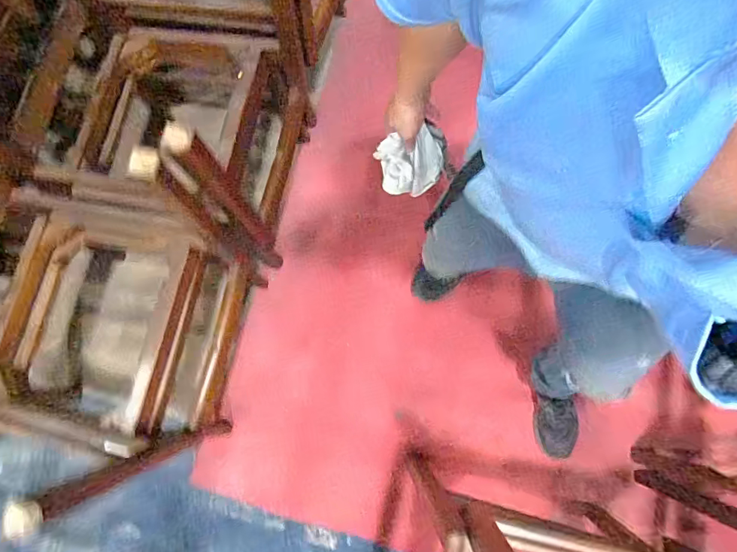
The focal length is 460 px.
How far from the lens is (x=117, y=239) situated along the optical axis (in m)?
1.09

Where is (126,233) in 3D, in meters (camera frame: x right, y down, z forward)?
(-0.565, -0.099, 1.066)

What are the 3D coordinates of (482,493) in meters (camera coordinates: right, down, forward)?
(0.320, 0.609, 1.321)

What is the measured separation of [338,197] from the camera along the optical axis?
1481 mm

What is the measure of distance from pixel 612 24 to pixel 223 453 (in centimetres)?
138.4

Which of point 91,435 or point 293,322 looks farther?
point 293,322

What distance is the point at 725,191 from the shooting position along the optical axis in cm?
24.2

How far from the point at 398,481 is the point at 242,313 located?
2.210 feet

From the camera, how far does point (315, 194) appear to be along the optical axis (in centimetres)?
147.2

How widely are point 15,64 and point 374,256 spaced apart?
106.6 centimetres

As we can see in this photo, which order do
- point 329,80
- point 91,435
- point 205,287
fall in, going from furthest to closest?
point 329,80 > point 205,287 > point 91,435

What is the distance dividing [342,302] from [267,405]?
38.8 centimetres

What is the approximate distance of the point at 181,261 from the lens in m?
1.03

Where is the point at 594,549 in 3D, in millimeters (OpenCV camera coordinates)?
(353, 428, 743)

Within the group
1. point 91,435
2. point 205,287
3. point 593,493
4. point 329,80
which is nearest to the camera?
point 91,435

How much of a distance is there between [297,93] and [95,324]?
0.95 m

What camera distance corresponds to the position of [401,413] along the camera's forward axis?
4.788 feet

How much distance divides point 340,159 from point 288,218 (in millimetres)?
256

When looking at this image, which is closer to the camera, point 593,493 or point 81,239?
point 81,239

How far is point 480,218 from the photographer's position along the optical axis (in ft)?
2.25

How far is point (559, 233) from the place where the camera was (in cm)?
43.7

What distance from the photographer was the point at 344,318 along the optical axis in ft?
4.95
